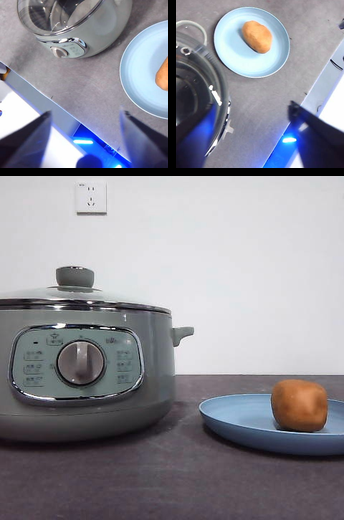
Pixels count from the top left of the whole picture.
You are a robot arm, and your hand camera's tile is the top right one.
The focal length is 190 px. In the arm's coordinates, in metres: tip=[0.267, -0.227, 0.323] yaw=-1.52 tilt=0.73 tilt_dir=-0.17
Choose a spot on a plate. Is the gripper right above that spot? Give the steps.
Plate: pixel (237, 59)
Going straight down, the gripper lands at: (227, 128)
Gap right in the image ≈ 0.019 m
Gap up in the image ≈ 0.169 m
Image right, in the arm's axes = (cos(yaw), sin(yaw)) = (cos(-1.52), sin(-1.52)) = (0.051, -0.999)
Image up, in the arm's axes = (-sin(yaw), cos(yaw)) = (0.999, 0.051)
Move = gap right · image right + gap up · image up = 0.019 · (0.051, -0.999) + 0.169 · (0.999, 0.051) = (0.170, -0.010) m
Target = tip + move = (0.267, -0.227) + (0.170, -0.010) = (0.437, -0.237) m
Length of the move = √(0.170² + (-0.010)²) = 0.170 m
Lined up (within 0.02 m)? 0.170 ≥ 0.02, so no
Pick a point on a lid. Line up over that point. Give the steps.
Lid: pixel (179, 78)
Going straight down, the gripper lands at: (227, 128)
Gap right in the image ≈ -0.104 m
Gap up in the image ≈ 0.098 m
Image right, in the arm's axes = (cos(yaw), sin(yaw)) = (cos(-1.52), sin(-1.52)) = (0.051, -0.999)
Image up, in the arm's axes = (-sin(yaw), cos(yaw)) = (0.999, 0.051)
Move = gap right · image right + gap up · image up = -0.104 · (0.051, -0.999) + 0.098 · (0.999, 0.051) = (0.093, 0.109) m
Target = tip + move = (0.267, -0.227) + (0.093, 0.109) = (0.360, -0.118) m
Length of the move = √(0.093² + 0.109²) = 0.143 m
Lined up before moving (within 0.02 m)? 0.143 ≥ 0.02, so no
